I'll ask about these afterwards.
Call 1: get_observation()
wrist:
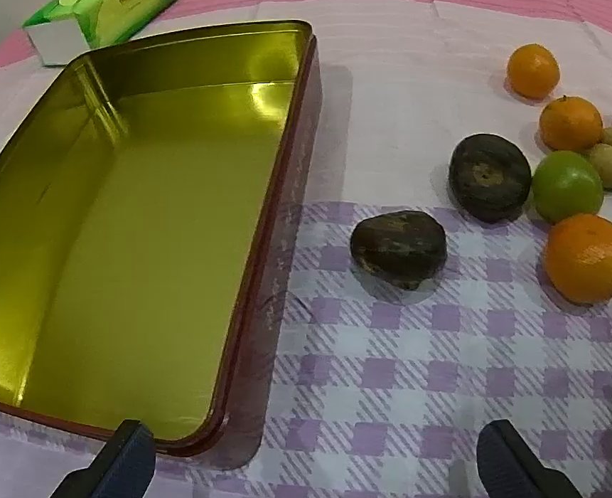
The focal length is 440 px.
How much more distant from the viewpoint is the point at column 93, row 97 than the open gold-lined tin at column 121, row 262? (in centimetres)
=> 7.2 centimetres
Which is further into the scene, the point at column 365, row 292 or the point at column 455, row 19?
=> the point at column 455, row 19
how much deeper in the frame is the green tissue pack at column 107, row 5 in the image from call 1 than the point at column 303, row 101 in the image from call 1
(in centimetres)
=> 12.7 centimetres
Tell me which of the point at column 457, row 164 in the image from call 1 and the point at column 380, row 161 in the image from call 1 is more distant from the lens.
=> the point at column 380, row 161 in the image from call 1
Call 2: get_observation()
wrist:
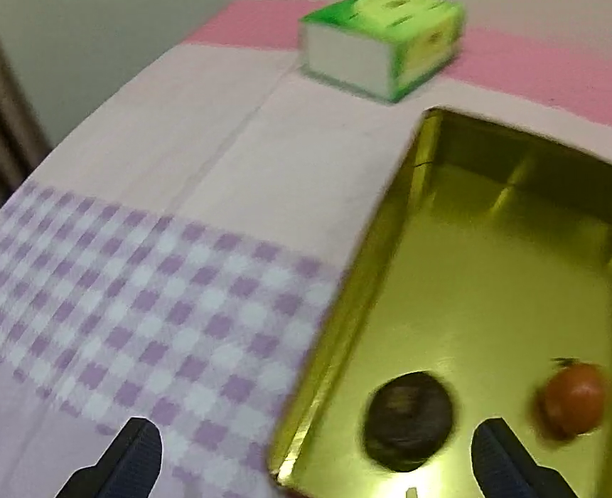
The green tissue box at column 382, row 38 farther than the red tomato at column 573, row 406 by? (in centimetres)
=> 15.3 centimetres
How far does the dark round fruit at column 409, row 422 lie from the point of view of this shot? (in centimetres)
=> 15.9 centimetres
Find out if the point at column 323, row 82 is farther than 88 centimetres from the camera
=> nope
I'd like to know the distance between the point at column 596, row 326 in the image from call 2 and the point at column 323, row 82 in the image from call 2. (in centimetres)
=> 29.7 centimetres
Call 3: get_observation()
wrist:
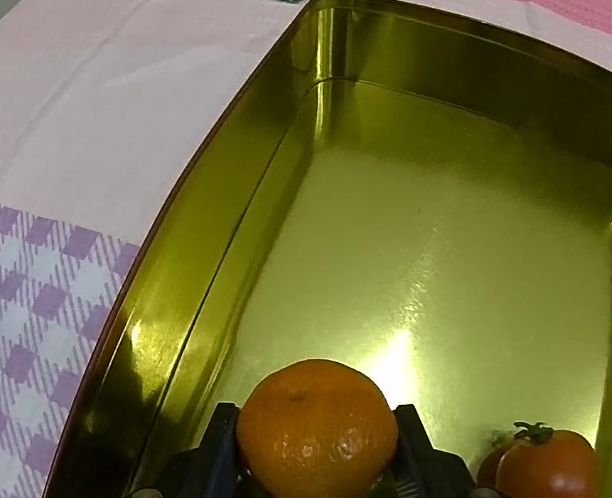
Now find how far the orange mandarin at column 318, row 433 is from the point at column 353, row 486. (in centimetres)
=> 1.5 centimetres
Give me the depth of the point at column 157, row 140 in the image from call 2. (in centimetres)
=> 34.1 centimetres
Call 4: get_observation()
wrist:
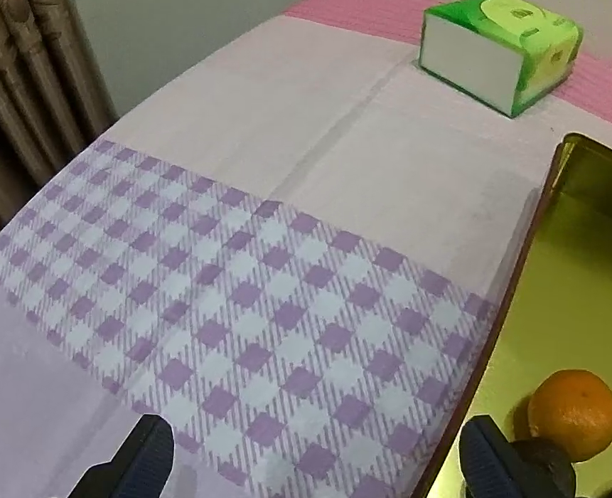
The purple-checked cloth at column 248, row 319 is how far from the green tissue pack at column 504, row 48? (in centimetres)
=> 26.3 centimetres
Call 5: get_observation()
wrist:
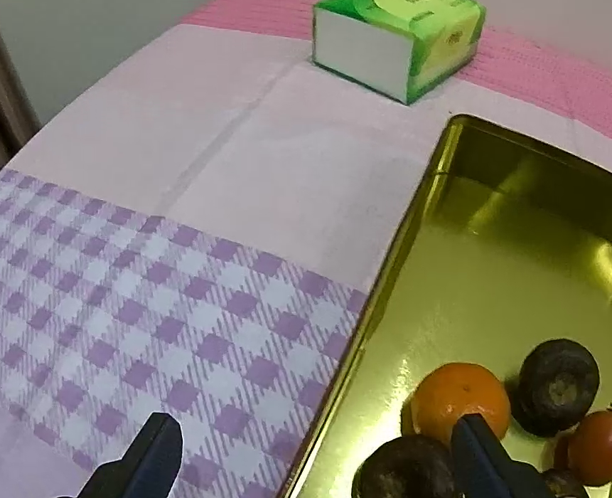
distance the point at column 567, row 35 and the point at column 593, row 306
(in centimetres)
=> 35.4 centimetres
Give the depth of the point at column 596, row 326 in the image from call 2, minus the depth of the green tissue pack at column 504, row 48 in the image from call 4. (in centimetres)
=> -7.0 centimetres
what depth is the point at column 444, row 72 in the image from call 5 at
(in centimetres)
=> 33.6 centimetres
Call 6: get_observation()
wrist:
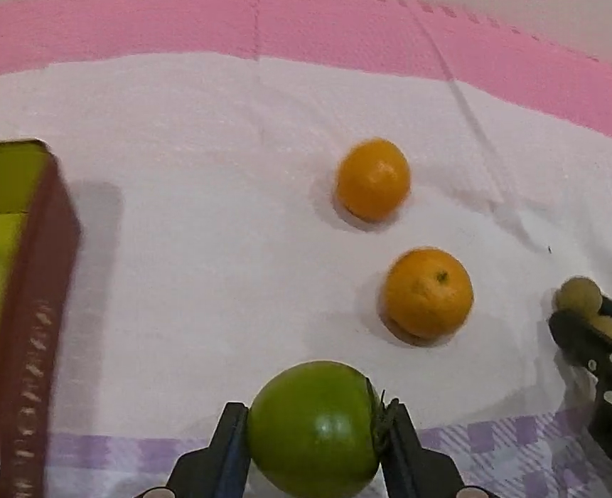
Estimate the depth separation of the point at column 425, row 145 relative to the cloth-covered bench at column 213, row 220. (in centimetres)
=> 5.3 centimetres
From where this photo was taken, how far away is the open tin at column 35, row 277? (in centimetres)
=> 13.5 centimetres
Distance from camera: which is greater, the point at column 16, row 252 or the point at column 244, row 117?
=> the point at column 244, row 117
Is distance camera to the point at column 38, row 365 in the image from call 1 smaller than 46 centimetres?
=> yep
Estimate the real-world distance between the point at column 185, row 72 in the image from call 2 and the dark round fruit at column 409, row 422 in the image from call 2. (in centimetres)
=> 39.7 centimetres
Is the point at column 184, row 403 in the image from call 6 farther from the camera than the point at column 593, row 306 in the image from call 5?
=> nope
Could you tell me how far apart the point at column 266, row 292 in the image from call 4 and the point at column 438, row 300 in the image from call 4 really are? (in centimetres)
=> 8.6 centimetres
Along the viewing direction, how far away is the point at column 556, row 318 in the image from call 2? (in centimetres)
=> 21.5 centimetres
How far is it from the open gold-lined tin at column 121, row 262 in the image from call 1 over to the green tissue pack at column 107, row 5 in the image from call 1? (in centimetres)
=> 27.2 centimetres
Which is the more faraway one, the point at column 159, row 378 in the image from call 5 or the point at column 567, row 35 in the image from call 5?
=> the point at column 567, row 35 in the image from call 5
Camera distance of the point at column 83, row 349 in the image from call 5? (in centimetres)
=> 19.6 centimetres
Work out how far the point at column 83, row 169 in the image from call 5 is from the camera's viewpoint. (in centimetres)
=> 28.0 centimetres
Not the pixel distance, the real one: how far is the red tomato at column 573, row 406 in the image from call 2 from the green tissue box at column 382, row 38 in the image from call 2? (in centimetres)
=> 28.5 centimetres
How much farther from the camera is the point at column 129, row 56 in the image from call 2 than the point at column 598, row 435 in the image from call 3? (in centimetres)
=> 59.1 centimetres
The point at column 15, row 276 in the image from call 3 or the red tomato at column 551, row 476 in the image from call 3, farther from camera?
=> the point at column 15, row 276 in the image from call 3
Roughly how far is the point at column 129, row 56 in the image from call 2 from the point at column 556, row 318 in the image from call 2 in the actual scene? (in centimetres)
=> 78.4 centimetres
